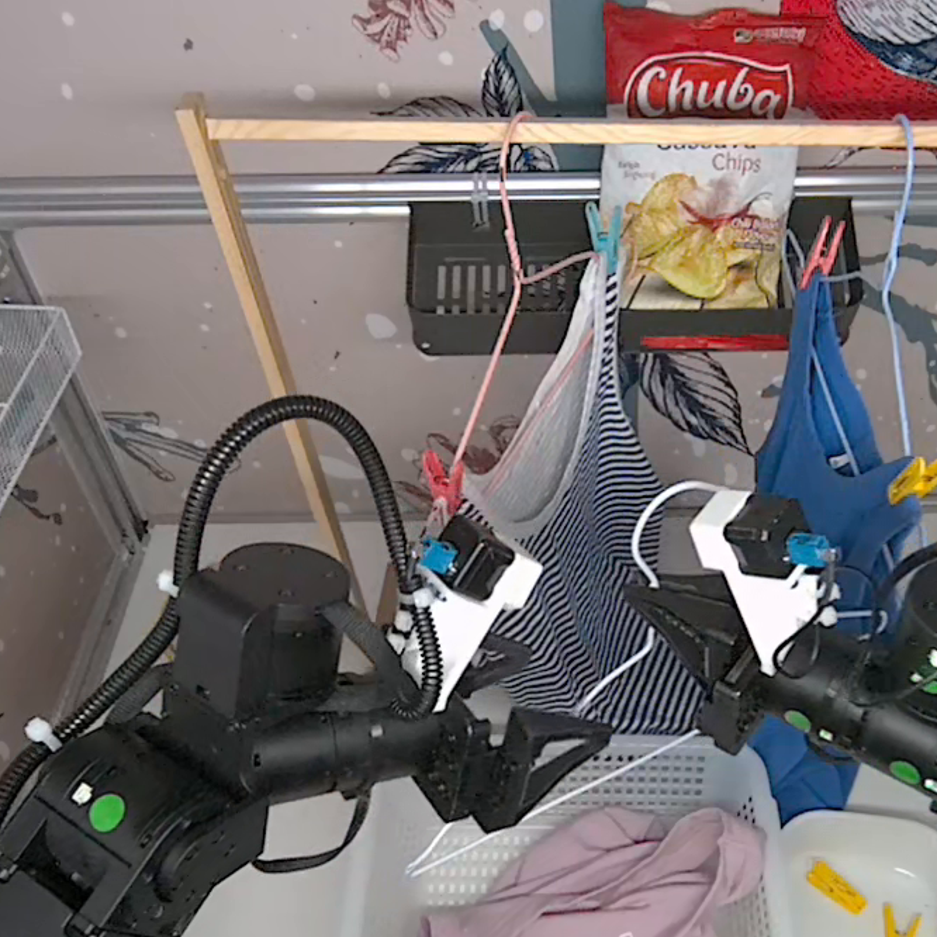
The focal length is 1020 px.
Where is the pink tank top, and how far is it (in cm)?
(621, 908), 86.1 cm
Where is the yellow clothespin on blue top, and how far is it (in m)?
(919, 483), 0.642 m
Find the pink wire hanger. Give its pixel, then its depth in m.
(514, 290), 0.697 m
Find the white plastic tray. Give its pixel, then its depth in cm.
(875, 910), 91.8 cm
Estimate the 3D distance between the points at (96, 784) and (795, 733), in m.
0.332
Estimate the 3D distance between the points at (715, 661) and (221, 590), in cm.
25.1
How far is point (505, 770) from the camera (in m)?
0.512
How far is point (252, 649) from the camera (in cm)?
42.6
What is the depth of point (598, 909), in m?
0.876
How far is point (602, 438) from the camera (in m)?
0.942
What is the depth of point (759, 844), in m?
0.843
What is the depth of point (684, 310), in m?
0.888
